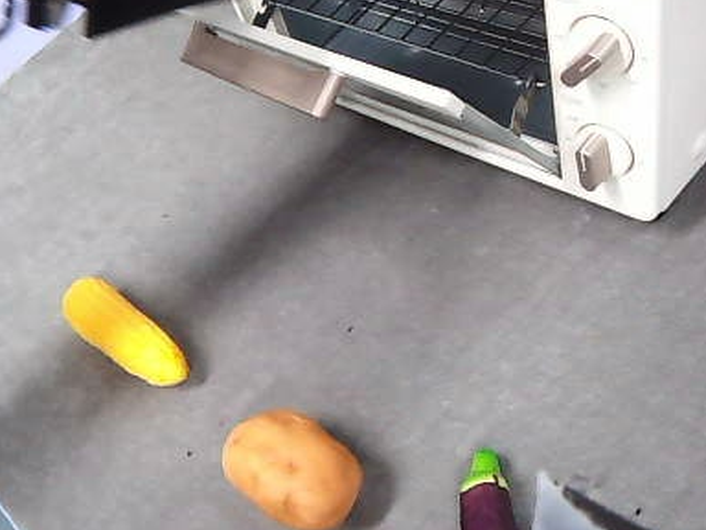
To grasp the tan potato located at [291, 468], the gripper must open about 5.7 centimeters.
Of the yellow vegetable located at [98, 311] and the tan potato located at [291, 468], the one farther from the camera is the yellow vegetable.
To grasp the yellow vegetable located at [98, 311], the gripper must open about 4.0 centimeters.
